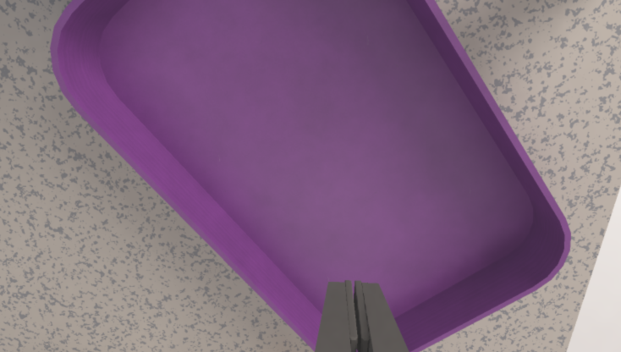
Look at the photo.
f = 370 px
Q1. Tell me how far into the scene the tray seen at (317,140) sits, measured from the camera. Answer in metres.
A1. around 0.256 m

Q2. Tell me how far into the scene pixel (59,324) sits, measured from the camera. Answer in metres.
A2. around 0.329 m

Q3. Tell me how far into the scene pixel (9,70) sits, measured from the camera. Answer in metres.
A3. around 0.253 m

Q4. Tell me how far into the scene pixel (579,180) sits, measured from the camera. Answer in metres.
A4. around 0.259 m

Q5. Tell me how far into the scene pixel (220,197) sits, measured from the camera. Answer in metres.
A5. around 0.274 m

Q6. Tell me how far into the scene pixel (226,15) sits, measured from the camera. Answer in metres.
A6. around 0.231 m

